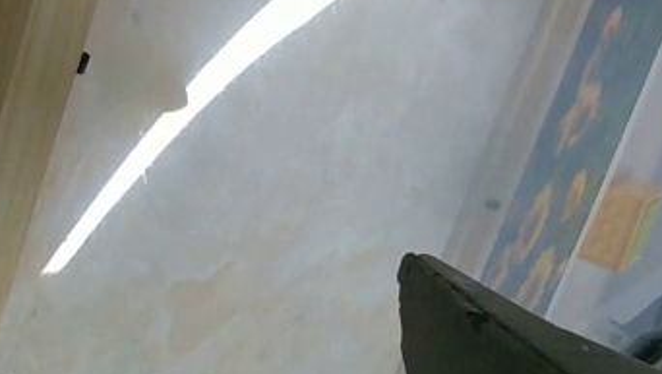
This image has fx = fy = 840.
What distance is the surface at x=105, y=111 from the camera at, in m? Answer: 0.18m
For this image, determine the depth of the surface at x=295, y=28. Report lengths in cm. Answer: 23cm
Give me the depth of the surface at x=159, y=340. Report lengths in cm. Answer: 23cm
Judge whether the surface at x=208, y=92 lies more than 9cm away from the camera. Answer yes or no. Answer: Yes
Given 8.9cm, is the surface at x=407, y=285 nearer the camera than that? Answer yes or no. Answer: No
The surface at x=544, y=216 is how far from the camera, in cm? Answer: 57cm
